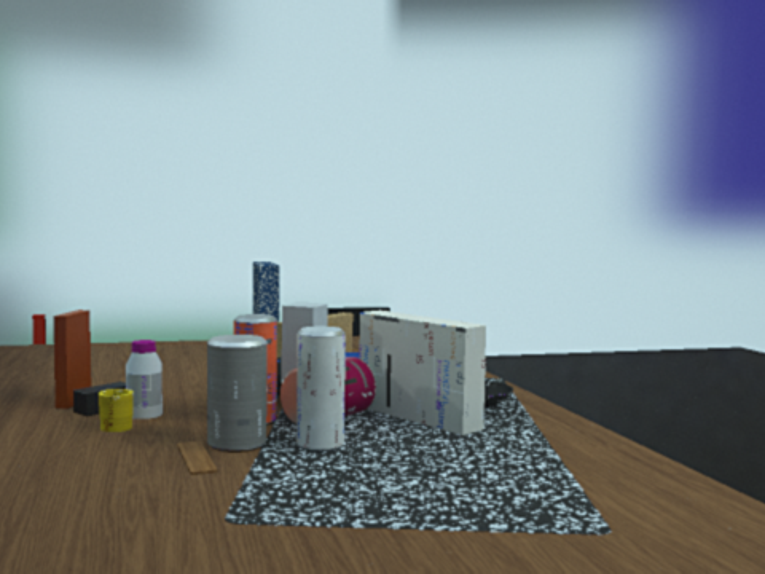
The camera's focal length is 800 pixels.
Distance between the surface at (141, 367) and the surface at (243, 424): 8.2 in
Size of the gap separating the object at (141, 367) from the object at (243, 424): 5.4 in
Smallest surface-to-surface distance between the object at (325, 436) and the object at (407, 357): 5.2 in
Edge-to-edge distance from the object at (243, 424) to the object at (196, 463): 0.2 in
